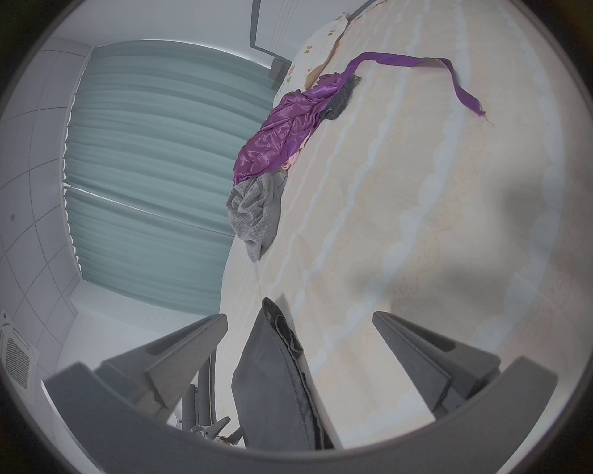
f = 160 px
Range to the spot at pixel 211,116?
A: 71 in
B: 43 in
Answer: B
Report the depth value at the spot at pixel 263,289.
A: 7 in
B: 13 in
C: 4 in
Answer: B
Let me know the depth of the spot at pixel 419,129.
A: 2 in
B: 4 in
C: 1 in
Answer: B
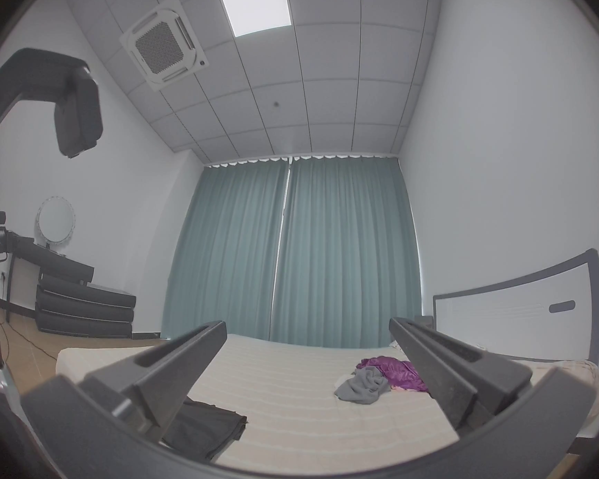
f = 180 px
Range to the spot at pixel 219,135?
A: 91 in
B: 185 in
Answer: A
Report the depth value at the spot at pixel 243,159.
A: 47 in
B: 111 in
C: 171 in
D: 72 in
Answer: B
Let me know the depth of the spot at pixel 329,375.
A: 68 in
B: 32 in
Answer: B
